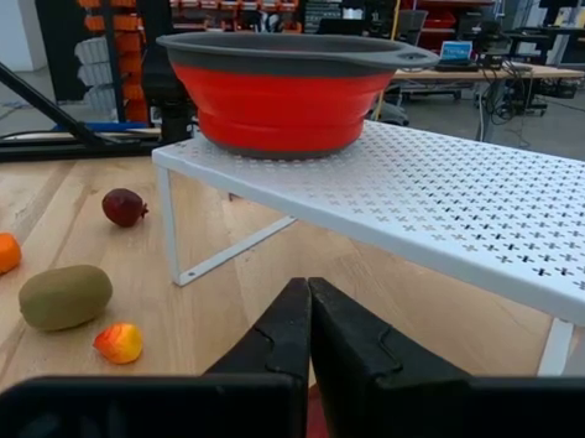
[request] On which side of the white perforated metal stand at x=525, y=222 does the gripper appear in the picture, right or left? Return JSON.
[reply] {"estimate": "left"}
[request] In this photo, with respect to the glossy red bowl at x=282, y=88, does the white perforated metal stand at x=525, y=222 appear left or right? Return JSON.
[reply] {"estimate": "right"}
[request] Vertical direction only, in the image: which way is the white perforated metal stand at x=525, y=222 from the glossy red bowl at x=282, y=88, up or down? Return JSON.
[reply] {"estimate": "down"}
